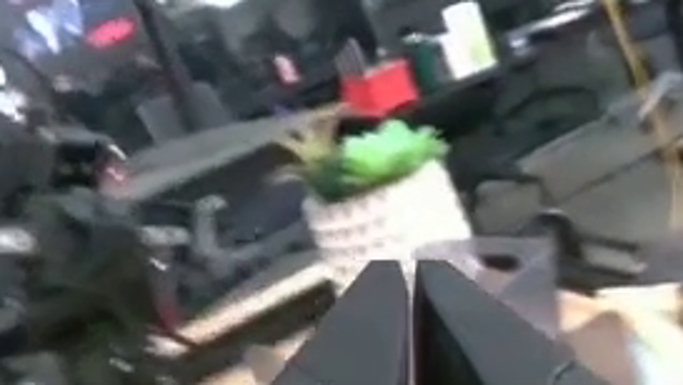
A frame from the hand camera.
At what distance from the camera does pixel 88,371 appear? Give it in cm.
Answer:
about 72.9 centimeters
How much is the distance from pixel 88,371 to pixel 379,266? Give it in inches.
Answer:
about 26.8 inches
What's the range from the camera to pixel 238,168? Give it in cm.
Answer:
about 123.0 centimeters
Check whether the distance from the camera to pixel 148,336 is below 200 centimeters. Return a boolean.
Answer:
true
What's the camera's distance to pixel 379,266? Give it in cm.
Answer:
about 10.6 centimeters
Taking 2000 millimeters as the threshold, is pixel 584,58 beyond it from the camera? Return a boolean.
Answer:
true
